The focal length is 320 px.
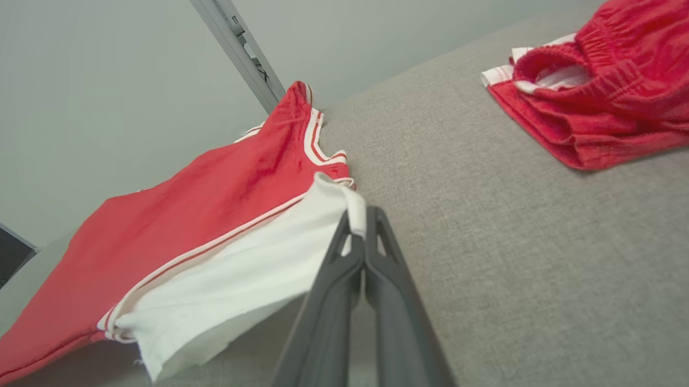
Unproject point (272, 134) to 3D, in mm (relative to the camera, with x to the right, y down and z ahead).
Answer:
(-78, -64, 349)

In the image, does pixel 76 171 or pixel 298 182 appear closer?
pixel 298 182

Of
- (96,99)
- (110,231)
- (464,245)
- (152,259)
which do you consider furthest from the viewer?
(96,99)

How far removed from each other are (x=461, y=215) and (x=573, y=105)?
99 mm

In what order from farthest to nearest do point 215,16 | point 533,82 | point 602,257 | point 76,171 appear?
point 76,171
point 215,16
point 533,82
point 602,257

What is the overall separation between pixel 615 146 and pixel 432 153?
4.46 inches

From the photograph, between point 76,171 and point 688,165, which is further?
point 76,171

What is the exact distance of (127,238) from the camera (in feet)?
1.20

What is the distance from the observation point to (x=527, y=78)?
0.763ft

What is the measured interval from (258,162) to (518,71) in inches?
9.63

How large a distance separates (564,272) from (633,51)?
152mm

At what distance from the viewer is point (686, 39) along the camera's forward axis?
151 millimetres

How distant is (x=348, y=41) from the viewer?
680 millimetres

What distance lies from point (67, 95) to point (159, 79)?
23.1 centimetres

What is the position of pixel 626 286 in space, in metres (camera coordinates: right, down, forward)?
(0.123, 0.041, 0.124)

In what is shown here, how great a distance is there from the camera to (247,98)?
74.8 centimetres

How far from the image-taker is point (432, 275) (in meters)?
0.17

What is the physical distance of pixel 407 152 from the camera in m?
0.25

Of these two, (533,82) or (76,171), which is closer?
(533,82)

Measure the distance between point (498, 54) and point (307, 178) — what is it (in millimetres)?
243

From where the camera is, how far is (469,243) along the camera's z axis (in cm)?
17.0

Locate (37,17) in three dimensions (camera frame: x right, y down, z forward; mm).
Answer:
(-628, -360, 651)

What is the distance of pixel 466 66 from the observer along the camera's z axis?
1.093 feet
